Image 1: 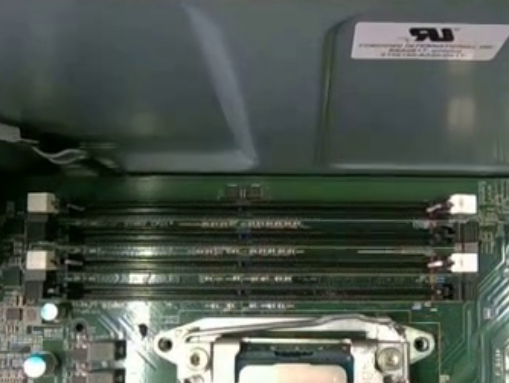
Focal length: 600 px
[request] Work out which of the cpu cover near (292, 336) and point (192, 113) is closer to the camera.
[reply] point (192, 113)
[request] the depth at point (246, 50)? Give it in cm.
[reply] 13.0
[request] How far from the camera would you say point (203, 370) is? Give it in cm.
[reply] 21.3
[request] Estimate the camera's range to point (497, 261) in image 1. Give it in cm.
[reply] 21.7
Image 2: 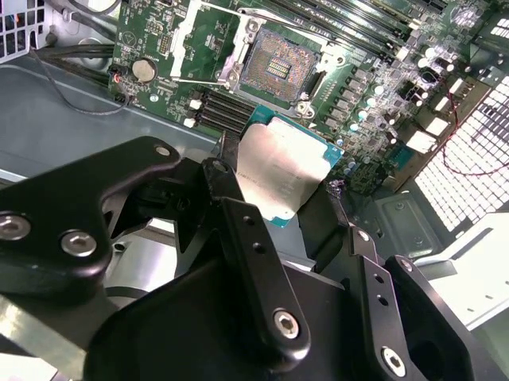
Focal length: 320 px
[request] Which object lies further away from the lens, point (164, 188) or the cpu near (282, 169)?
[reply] cpu near (282, 169)
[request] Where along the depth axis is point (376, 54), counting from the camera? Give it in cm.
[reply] 27.6
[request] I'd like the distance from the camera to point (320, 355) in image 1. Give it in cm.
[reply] 21.3
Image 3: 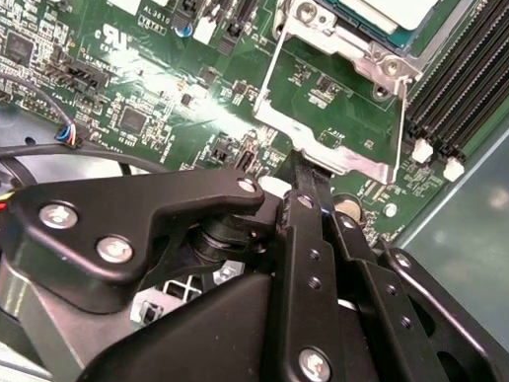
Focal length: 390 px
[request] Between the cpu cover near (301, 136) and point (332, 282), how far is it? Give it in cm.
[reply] 11.6
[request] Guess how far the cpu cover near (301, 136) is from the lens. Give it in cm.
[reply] 19.1
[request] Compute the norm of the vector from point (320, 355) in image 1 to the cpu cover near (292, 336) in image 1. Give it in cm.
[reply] 1.2
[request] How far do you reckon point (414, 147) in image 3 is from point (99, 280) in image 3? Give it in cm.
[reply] 16.6
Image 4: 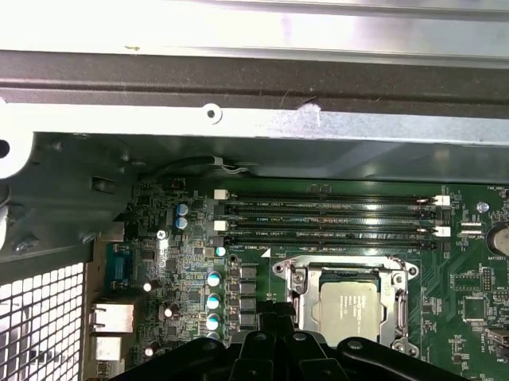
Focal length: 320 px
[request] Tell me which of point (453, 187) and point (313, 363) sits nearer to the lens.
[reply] point (313, 363)
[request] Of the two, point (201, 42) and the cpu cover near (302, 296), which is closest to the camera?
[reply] cpu cover near (302, 296)
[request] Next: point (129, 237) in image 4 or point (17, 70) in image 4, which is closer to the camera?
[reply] point (17, 70) in image 4
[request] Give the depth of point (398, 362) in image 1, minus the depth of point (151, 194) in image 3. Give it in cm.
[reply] 11.7
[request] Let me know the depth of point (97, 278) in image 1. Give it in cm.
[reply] 22.7
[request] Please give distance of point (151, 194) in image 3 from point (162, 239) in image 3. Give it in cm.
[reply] 1.3
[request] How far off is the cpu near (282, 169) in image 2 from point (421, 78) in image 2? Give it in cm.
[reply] 22.2
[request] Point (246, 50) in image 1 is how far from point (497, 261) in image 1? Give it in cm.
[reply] 13.8
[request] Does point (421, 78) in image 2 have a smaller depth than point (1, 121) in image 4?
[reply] no
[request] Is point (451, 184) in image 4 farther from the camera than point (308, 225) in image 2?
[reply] yes
